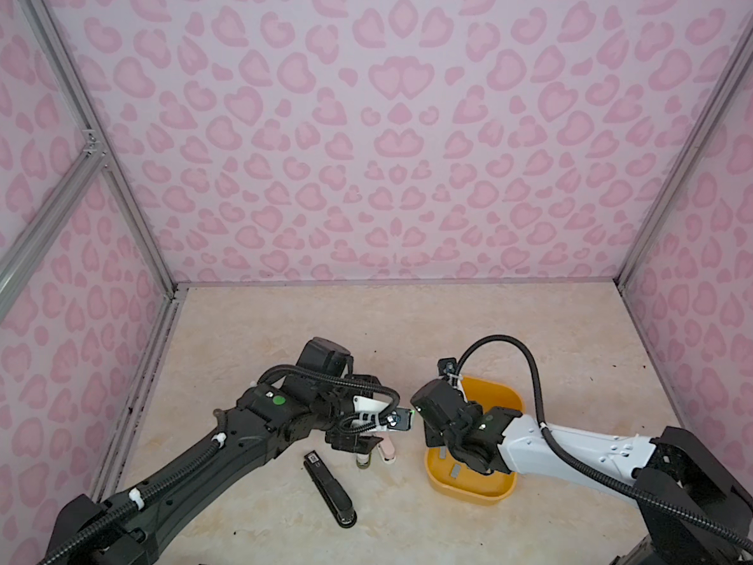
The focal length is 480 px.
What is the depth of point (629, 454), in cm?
49.7
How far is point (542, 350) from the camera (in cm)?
110.1
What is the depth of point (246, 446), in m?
0.52
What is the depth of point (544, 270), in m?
1.25
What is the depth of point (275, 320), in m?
1.17
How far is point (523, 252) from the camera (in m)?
1.21
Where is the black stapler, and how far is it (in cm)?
(336, 497), 84.8 cm
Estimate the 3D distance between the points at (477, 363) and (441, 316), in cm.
15.7
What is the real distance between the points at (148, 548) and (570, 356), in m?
0.94
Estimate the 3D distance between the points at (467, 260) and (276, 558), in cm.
80.8
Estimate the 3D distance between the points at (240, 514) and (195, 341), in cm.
43.7
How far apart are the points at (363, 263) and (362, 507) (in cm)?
60.6
